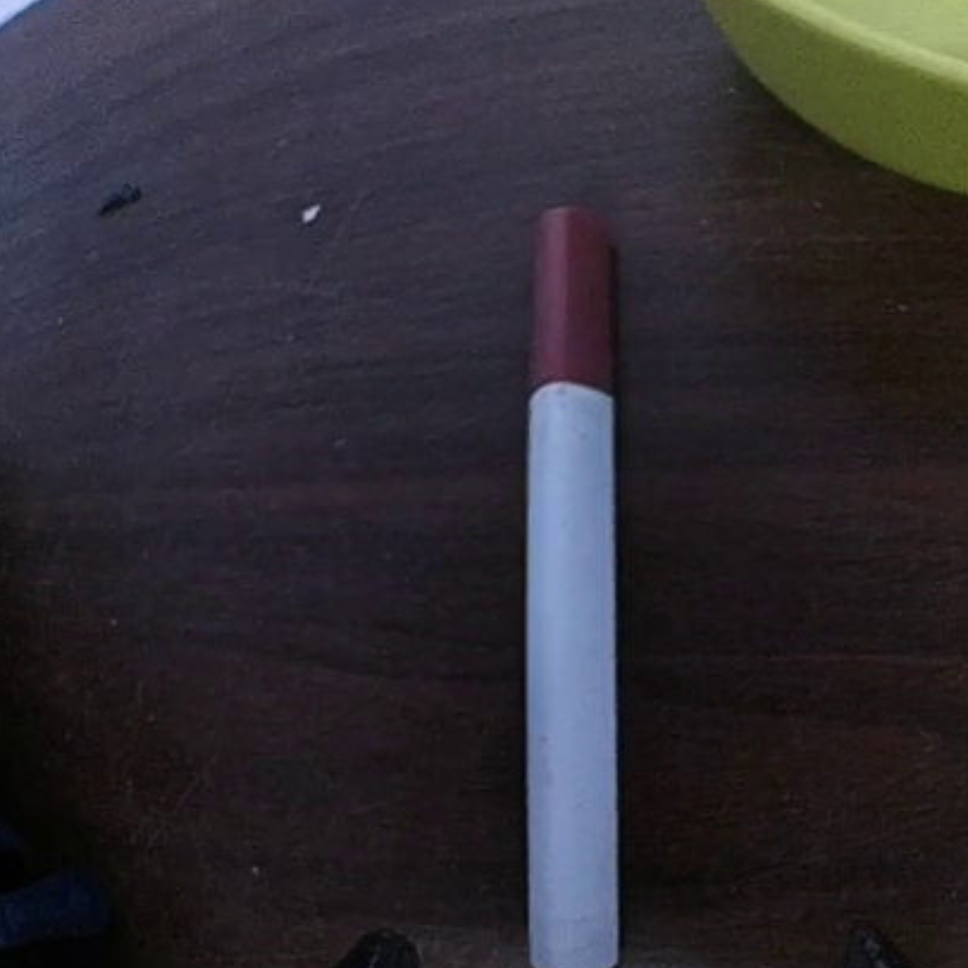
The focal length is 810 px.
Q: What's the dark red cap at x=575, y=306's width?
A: 12 millimetres
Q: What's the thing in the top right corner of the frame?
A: It's part of a yellow-green object with a curved rim, like a bowl or plate.
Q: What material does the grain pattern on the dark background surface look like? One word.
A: Wood
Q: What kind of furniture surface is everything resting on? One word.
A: Table
